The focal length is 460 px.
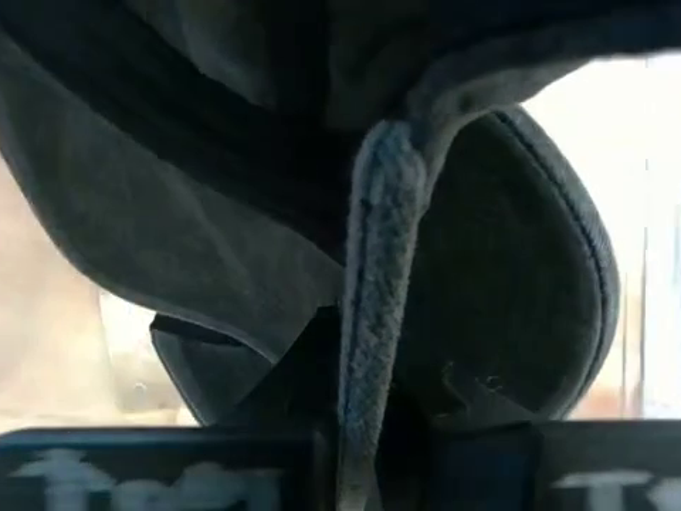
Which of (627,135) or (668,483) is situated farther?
(627,135)

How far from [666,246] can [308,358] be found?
0.303 metres

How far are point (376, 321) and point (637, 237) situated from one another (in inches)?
11.37

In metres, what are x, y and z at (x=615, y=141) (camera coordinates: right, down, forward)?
(0.161, -0.067, 0.278)

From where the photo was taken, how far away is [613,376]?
11.72 inches

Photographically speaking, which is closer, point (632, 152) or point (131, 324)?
point (131, 324)

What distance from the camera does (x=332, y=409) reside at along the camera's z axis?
6.3 centimetres

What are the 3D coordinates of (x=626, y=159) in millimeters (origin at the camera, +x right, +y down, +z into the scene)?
(170, -57, 281)

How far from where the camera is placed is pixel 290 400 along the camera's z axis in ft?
0.207

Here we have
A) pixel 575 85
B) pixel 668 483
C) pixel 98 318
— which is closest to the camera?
pixel 668 483

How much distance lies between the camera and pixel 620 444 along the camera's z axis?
35mm

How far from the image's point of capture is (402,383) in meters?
0.071

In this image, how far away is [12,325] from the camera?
0.693 feet

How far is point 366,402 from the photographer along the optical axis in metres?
0.067

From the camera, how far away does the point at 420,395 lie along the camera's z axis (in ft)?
0.217

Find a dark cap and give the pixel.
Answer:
(219, 213)

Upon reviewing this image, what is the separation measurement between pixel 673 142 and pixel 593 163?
5.7 centimetres
